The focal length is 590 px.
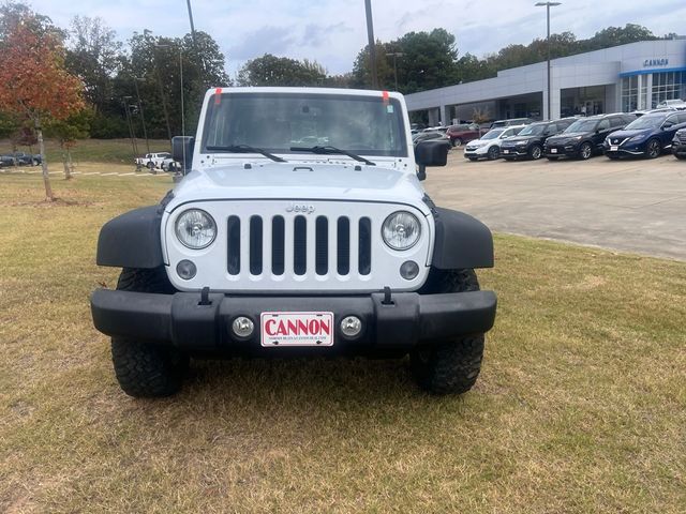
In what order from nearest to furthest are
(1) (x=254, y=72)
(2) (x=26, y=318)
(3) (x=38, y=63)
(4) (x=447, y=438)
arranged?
(4) (x=447, y=438), (2) (x=26, y=318), (3) (x=38, y=63), (1) (x=254, y=72)

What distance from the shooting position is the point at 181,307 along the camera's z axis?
267 centimetres

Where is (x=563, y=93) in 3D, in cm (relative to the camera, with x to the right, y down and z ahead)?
(2035, -1510, 5488)

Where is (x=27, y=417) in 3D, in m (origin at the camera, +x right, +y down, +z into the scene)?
(-1.72, 0.87, 3.23)

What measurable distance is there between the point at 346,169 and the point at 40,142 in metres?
12.9

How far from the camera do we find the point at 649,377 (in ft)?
11.9

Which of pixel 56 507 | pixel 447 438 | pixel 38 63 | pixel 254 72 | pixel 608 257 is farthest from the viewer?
pixel 254 72

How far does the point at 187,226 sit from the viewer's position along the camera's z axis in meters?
2.86

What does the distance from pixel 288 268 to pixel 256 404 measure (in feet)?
3.22

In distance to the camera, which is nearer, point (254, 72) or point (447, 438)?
point (447, 438)

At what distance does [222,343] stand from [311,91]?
7.31ft

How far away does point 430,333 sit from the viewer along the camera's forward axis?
274 centimetres

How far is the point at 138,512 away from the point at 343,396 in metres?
1.32

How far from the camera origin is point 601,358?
396cm

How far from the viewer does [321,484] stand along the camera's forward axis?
8.64 feet

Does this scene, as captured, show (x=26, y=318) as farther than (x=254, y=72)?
No

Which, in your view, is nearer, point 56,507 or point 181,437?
point 56,507

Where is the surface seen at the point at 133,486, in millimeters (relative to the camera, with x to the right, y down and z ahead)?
(-929, 1019, 2633)

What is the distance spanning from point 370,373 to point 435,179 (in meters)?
18.7

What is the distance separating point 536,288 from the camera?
5688mm

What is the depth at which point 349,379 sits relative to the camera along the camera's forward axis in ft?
12.1

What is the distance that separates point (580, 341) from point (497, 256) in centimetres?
296

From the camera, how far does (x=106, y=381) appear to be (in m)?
3.68
